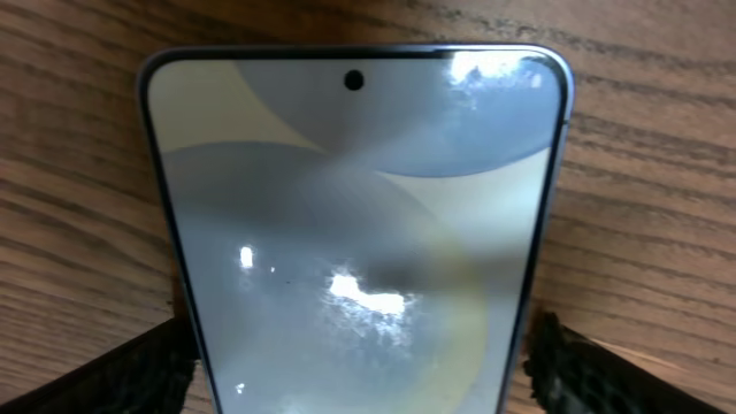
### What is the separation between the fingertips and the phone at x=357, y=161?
approximately 4.9 cm

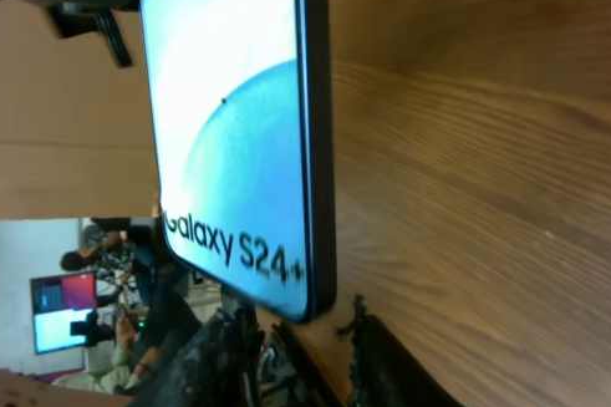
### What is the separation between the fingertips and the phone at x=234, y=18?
approximately 7.3 cm

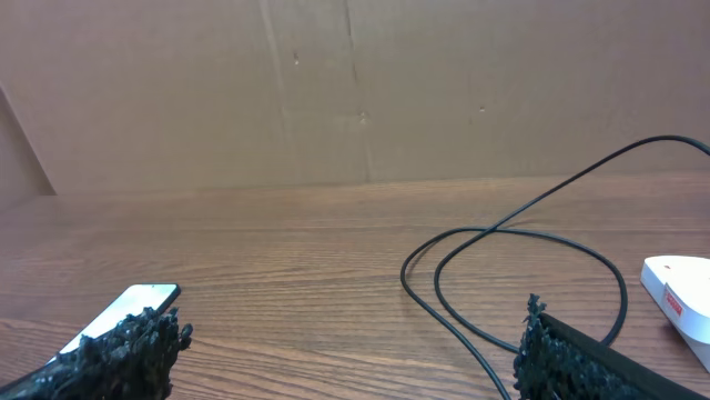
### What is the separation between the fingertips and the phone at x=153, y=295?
approximately 41.6 cm

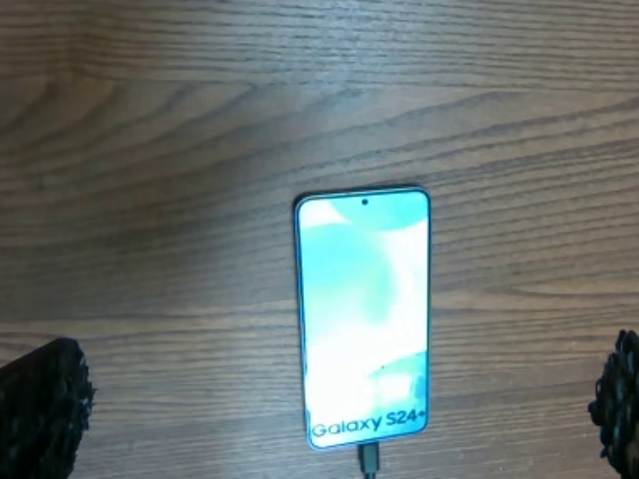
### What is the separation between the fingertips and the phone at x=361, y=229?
approximately 19.9 cm

